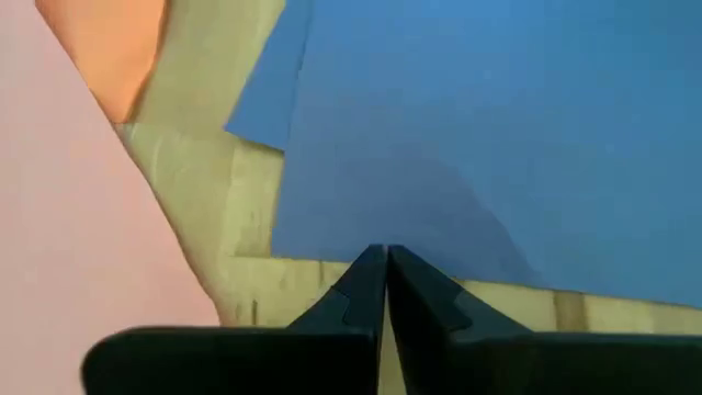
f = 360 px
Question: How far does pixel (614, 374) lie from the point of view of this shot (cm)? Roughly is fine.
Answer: 4 centimeters

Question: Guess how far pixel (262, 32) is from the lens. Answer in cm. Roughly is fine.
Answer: 14 centimeters

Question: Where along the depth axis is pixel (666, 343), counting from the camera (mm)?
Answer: 34 millimeters

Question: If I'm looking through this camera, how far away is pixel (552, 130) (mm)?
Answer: 116 millimeters

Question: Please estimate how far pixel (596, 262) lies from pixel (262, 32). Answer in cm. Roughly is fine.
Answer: 15 centimeters

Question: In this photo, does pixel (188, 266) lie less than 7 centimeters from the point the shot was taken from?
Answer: No

